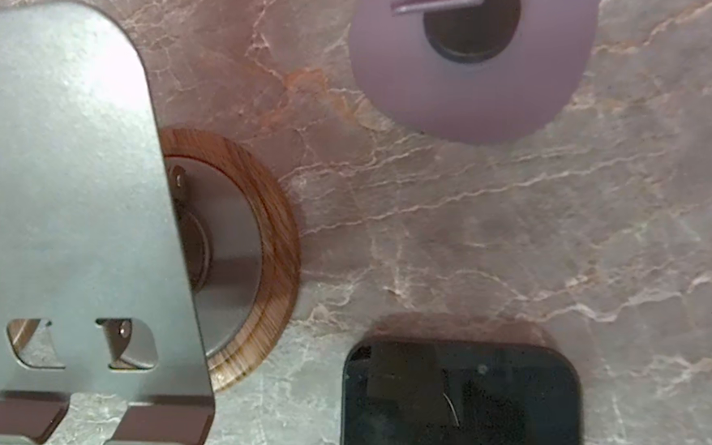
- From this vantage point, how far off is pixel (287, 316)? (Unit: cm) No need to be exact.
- 19 cm
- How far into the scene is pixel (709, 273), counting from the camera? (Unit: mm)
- 187 mm
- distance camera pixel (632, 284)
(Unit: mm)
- 188 mm
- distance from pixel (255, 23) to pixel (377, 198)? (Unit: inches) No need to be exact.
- 3 in
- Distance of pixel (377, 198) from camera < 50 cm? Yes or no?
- Yes
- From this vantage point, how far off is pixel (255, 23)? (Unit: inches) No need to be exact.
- 8 in
